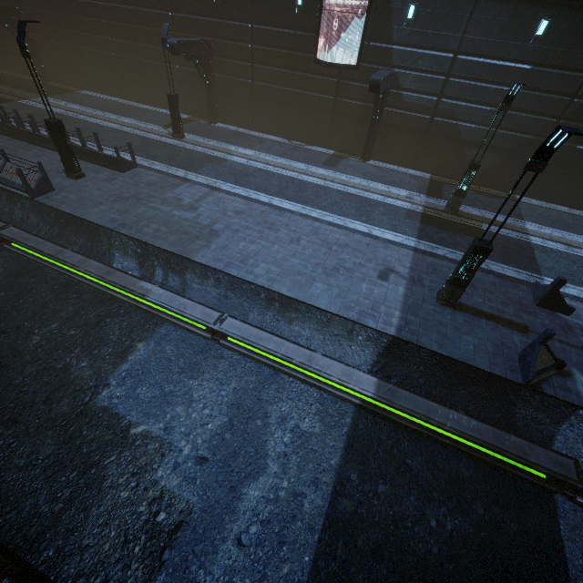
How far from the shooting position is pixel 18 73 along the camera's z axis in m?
27.9

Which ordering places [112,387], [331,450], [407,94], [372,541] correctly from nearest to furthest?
[372,541], [331,450], [112,387], [407,94]

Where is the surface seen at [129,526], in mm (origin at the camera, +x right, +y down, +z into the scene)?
(-3348, 4856, 6035)

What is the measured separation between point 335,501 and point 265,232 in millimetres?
9447

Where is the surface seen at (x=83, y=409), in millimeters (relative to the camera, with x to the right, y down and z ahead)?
(-5422, 3073, 7594)

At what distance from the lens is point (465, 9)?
14.1 metres

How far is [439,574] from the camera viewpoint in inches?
234

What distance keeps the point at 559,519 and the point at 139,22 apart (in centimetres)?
3233

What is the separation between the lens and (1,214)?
509 inches

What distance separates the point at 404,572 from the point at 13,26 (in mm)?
40230

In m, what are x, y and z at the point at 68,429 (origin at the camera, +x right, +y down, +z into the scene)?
(-5.52, 3.42, 7.23)

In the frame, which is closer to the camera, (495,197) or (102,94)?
(495,197)

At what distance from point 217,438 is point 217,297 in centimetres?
471

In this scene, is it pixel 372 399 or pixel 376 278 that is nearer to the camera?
pixel 372 399

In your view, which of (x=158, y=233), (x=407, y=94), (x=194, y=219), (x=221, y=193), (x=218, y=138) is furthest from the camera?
(x=218, y=138)

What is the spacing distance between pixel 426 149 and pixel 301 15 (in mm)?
10608

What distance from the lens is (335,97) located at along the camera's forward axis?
61.2ft

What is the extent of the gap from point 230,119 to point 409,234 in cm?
1708

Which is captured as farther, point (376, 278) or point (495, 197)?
point (495, 197)

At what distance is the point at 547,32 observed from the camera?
532 inches

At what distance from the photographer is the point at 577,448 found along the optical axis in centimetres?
780

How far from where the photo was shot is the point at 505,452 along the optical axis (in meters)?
7.09

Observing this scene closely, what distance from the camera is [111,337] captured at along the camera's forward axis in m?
9.22
